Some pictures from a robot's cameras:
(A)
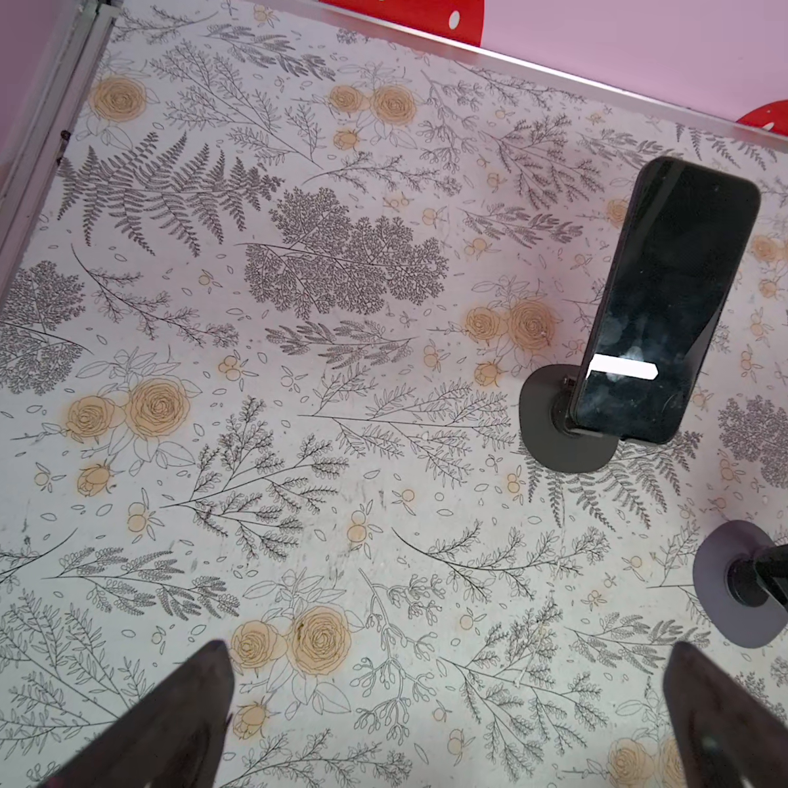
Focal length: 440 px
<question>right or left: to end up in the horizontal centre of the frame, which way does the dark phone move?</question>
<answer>left</answer>
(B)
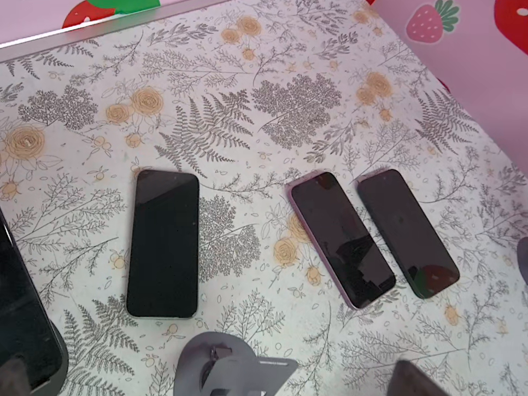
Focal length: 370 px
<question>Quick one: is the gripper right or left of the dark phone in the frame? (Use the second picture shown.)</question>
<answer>right</answer>
